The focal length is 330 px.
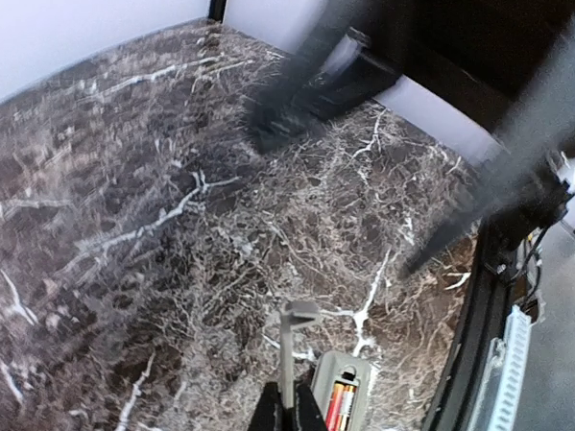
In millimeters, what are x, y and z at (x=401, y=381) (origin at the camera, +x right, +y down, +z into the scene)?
(112, 160, 279)

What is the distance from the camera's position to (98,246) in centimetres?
28.4

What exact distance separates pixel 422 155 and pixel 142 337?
0.492 m

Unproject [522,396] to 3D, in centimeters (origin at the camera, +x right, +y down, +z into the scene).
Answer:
(28.9, 21.9, 28.8)

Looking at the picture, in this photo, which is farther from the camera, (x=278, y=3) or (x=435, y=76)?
(x=278, y=3)

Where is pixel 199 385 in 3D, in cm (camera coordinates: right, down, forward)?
(-7.1, 13.8, 23.7)

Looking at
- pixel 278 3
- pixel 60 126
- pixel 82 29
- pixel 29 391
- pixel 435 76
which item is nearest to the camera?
pixel 435 76

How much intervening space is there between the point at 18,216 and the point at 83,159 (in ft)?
0.346

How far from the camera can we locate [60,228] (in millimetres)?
281

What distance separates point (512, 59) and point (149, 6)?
702mm

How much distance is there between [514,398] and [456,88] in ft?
1.243

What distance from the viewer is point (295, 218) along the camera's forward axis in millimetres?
367

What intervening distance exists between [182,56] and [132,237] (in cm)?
38.7

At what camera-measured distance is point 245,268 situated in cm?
31.4

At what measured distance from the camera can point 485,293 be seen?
1.225 ft

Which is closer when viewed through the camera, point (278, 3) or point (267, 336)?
point (267, 336)

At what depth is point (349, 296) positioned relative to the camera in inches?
12.78

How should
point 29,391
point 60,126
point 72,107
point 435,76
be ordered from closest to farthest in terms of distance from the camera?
point 435,76, point 29,391, point 60,126, point 72,107

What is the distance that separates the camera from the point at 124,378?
22.2 centimetres

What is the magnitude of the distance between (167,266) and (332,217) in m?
0.193

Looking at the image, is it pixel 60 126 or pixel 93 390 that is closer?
pixel 93 390

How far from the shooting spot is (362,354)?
28.9cm

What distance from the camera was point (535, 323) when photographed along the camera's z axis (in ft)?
1.186
